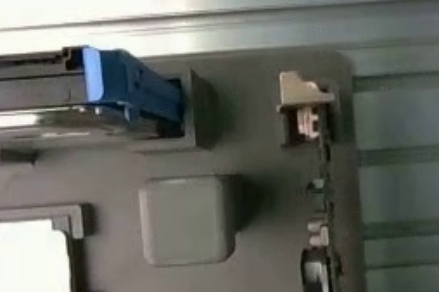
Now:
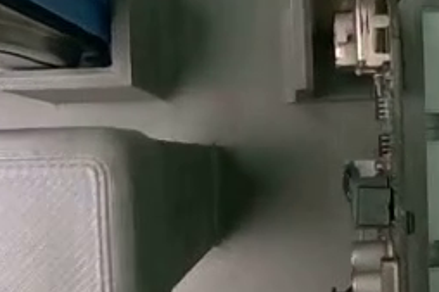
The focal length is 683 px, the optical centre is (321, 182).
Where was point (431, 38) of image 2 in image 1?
[359, 108]
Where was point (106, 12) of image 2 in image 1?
[180, 109]
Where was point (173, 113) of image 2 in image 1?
[213, 157]
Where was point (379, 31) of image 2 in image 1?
[314, 122]
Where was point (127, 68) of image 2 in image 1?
[192, 137]
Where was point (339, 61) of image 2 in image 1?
[300, 131]
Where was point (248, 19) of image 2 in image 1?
[253, 101]
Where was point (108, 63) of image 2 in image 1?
[182, 135]
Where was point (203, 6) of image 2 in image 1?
[227, 95]
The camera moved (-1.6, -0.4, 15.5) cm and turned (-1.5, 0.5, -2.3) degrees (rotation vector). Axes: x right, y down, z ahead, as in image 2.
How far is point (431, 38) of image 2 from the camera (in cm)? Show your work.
Same point in image 1: (359, 108)
Lens distortion: small
Corrected for the turn = (359, 108) rotated by (1.5, -0.5, 2.3) degrees = (356, 91)
Shift in x = 356 - 431 = -75 px
Pixels from centre = 356 - 321 = 35 px
Depth = (focal length × move right - pixels from centre × move ahead) / shift = (683 × (-1.6) - 35 × 15.5) / (-75) = (-1092.8 - 542.5) / (-75) = -1635.3 / (-75) = 21.8 cm
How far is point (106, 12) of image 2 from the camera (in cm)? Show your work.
Same point in image 1: (180, 109)
Lens distortion: small
Corrected for the turn = (180, 109) rotated by (1.5, -0.5, 2.3) degrees = (177, 85)
Shift in y = 85 - 12 = 73 px
Pixels from centre = 85 - 182 = -97 px
Depth = (focal length × move down - pixels from centre × move ahead) / shift = (683 × (-0.4) - (-97) × 15.5) / 73 = (-273.2 - (-1503.5)) / 73 = 1230.3 / 73 = 16.9 cm
